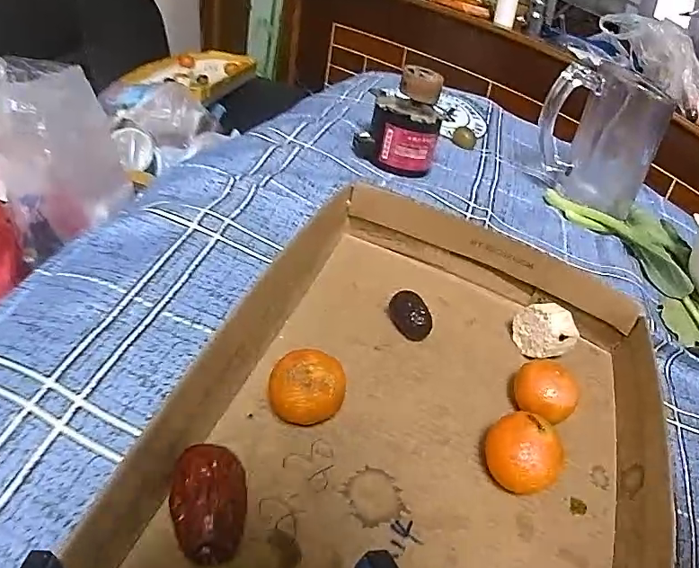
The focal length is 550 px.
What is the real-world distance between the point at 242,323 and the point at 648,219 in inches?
18.02

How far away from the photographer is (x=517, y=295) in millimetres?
344

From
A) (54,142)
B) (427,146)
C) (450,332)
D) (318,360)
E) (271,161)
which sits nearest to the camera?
(318,360)

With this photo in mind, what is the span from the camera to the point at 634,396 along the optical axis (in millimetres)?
282

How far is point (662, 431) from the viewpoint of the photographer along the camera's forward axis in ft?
0.79

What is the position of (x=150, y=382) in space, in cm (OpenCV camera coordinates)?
(-8.7, 4.2, 22.7)

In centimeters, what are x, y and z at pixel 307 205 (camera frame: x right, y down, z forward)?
(-2.6, -5.3, 37.0)

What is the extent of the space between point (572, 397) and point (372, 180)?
23.1 cm

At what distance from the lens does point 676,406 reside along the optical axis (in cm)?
31.9

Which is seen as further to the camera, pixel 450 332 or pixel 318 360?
pixel 450 332

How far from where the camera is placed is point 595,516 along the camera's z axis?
0.753ft

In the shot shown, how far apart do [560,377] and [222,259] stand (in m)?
0.19

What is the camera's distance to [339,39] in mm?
1190

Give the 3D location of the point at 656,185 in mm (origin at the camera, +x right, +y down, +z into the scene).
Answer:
(597, -218, 942)

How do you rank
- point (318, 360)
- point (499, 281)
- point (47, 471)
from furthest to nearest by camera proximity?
point (499, 281)
point (318, 360)
point (47, 471)

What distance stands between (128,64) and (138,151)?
15.48 inches

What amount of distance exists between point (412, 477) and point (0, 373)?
18.3 cm

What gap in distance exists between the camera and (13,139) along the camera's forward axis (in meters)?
0.59

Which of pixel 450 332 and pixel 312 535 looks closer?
pixel 312 535

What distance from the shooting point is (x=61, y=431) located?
191mm

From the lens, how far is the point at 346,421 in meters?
0.24

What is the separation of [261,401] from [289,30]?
123.3 cm

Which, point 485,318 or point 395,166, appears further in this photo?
point 395,166
